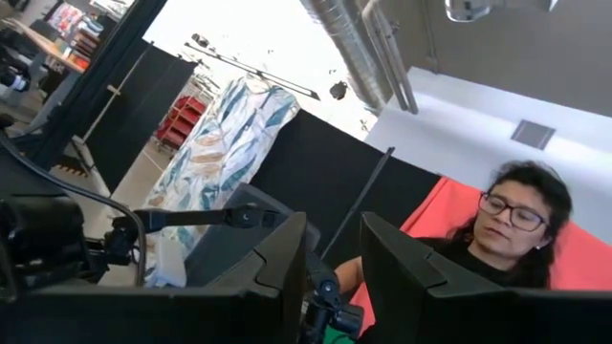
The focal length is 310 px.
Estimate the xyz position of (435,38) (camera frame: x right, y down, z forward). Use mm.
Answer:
(1222, -1303, 2945)

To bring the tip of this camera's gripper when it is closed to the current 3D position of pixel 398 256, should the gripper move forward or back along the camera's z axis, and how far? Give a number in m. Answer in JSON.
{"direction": "back", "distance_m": 0.038}

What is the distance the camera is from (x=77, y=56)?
3.75m

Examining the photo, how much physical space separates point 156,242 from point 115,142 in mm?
3082

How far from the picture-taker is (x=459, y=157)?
2865mm

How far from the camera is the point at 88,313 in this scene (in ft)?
0.11

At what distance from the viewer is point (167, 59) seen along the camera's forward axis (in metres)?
3.72

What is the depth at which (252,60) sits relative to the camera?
4434 millimetres

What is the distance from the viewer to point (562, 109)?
266.7 centimetres

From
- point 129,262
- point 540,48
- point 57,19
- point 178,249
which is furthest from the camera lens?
point 57,19

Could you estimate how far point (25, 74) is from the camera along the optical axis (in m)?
1.26

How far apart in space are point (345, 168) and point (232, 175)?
0.83m

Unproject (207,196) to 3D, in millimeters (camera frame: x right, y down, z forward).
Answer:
(-751, 162, 2299)

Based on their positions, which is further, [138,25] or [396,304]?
[138,25]

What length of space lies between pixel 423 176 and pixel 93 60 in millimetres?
1860

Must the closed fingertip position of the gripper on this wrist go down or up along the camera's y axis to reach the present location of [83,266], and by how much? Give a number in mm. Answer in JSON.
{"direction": "down", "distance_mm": 67}

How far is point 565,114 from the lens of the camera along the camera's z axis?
2.65m

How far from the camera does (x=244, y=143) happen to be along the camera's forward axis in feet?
7.71

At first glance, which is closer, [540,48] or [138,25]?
[138,25]

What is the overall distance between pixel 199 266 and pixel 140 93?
127.72 inches

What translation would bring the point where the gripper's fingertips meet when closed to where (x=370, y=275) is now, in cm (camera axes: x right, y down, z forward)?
(0.8, 1.1, -1.8)

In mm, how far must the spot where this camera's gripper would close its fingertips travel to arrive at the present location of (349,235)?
1987

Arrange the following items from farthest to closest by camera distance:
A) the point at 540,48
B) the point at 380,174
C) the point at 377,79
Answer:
1. the point at 377,79
2. the point at 540,48
3. the point at 380,174

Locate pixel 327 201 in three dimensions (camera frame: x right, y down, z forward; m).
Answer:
(0.138, 0.188, 2.195)

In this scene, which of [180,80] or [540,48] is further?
[180,80]

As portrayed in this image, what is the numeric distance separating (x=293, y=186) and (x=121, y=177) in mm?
2068

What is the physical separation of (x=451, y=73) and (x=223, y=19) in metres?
3.38
